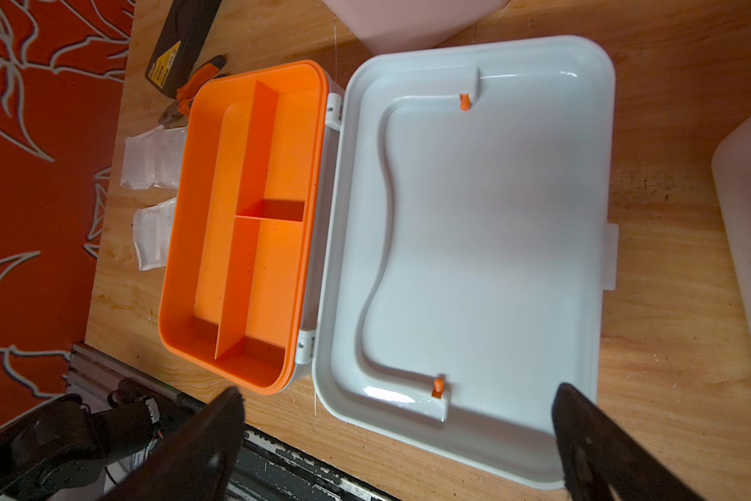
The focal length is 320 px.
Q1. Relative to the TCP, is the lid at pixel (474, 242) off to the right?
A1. Yep

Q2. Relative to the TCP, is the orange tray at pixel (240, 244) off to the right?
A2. Nope

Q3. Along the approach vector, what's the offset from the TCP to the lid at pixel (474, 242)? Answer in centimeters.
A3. ~11 cm

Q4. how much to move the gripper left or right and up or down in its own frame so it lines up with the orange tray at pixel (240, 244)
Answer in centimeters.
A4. 13 cm left and 4 cm down

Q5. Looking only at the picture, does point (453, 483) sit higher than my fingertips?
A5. Nope

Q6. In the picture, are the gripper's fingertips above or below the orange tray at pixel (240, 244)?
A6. Below

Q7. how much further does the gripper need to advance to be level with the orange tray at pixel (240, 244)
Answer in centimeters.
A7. ~16 cm

